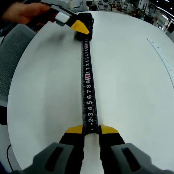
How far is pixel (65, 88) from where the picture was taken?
156 mm

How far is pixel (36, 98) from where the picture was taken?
153 mm

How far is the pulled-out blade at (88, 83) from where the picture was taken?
141 mm

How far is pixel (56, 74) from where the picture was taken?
171 mm

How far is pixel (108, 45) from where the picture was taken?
196 mm

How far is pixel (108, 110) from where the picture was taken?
134 mm

